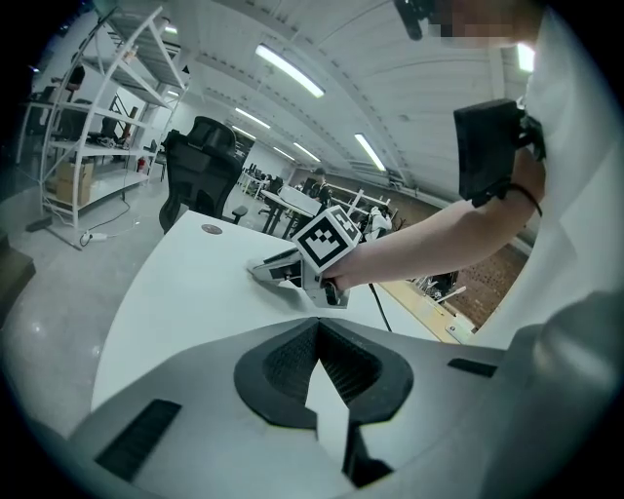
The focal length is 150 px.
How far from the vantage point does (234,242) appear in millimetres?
369

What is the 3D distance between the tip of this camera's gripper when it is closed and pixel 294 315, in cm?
16.8

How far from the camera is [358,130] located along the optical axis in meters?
2.702

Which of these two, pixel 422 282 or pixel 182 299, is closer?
pixel 182 299

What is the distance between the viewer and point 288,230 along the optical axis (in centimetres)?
266.9

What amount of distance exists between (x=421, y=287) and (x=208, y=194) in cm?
168.6

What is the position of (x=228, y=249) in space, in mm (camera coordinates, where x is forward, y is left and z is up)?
(322, 204, -6)

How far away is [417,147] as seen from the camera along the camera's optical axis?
6.992 feet

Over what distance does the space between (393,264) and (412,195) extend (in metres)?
4.308

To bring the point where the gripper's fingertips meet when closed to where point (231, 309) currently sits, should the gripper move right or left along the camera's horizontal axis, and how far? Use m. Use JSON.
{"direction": "left", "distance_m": 0.132}

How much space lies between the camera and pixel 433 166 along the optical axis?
229.7 cm

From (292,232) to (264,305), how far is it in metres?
3.519

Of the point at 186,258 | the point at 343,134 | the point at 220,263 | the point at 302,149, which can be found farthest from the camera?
the point at 302,149

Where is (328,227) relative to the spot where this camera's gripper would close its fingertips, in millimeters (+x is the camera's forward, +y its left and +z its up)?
(86, -10, 80)

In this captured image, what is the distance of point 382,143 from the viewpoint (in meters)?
2.492

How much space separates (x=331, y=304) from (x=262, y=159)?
682.6cm

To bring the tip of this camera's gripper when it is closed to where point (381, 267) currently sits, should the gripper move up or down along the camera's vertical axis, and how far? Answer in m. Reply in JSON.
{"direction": "up", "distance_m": 0.025}

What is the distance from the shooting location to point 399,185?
11.686 ft

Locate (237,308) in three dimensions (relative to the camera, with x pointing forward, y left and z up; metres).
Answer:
(0.203, 0.119, -0.094)

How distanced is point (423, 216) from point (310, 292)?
4.190 m

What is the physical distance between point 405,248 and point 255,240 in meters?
0.410

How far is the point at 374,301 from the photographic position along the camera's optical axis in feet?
1.592

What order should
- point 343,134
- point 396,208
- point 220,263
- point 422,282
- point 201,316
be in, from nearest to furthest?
point 201,316, point 220,263, point 422,282, point 343,134, point 396,208

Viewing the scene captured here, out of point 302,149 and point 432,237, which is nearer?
point 432,237

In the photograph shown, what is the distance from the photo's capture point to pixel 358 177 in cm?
475.0

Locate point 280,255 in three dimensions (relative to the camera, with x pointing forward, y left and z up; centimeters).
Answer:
(30.5, 7.2, -1.7)
